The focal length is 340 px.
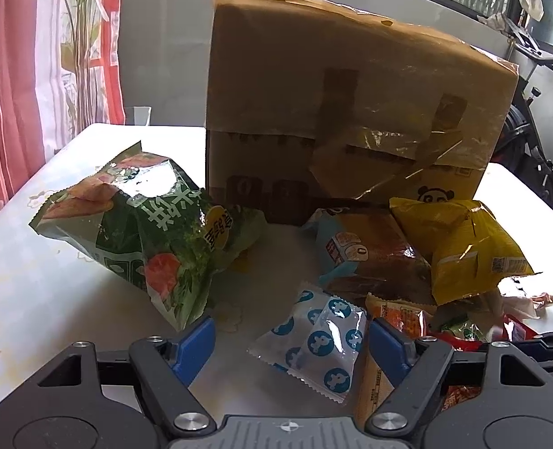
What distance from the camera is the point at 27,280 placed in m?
0.239

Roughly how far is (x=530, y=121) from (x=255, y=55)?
168.9cm

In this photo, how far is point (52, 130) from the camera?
0.489 m

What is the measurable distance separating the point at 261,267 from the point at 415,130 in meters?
0.189

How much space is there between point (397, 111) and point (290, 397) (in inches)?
9.76

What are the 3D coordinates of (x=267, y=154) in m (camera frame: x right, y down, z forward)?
(-0.009, -0.064, 0.303)

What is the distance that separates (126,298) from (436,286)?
0.816 feet

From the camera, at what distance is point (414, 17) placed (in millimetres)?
1388

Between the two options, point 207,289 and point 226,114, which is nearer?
point 207,289

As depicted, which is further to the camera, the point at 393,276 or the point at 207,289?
the point at 393,276

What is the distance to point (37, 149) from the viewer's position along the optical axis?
0.450m

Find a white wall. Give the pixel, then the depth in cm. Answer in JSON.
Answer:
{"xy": [161, 30], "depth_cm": 124.4}

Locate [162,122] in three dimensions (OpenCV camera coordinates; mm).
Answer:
(-543, -491, 1491)

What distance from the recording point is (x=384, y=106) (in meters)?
0.273

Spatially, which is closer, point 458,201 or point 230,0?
point 230,0

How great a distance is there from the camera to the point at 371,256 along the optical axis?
25.3cm

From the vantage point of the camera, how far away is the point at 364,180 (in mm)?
298

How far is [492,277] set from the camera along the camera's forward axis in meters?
0.247
